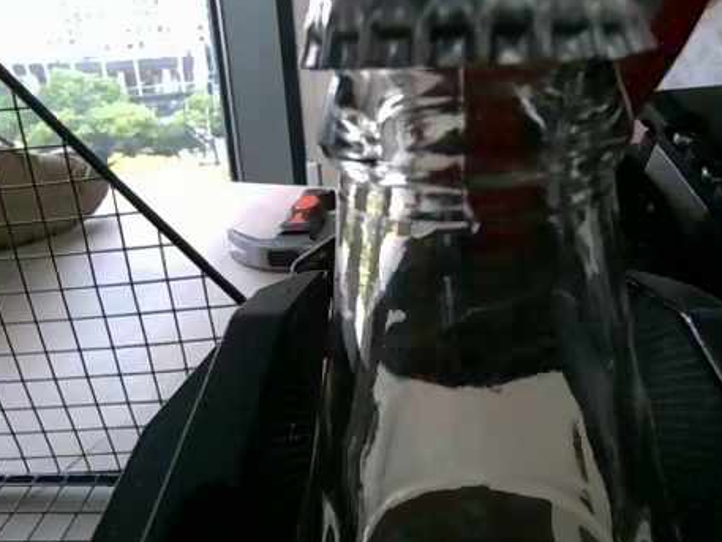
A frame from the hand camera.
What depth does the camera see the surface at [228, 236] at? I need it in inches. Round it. Looks like 19 inches.
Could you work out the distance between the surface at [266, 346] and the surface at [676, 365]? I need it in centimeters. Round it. Approximately 5 centimeters.
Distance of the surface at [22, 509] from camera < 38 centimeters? yes
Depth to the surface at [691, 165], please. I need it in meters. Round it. Approximately 0.11 meters.
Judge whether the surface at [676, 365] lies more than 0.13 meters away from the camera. no
